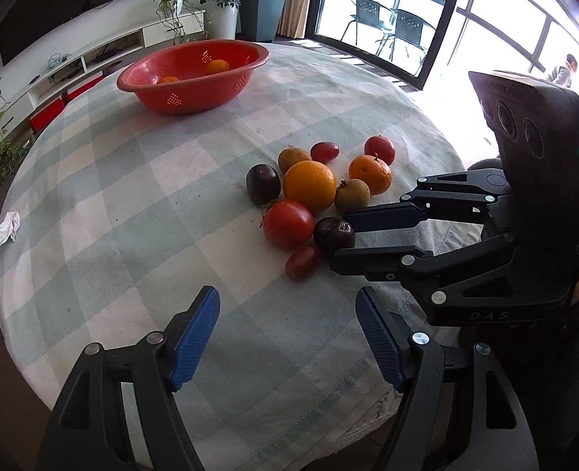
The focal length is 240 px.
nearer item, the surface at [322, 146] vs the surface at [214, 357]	surface at [214, 357]
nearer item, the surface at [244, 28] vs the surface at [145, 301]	surface at [145, 301]
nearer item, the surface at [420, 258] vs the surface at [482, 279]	surface at [482, 279]
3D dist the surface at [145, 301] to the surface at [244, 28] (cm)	252.9
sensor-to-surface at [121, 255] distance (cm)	14.2
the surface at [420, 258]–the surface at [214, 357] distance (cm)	12.6
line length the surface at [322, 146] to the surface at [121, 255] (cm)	19.1
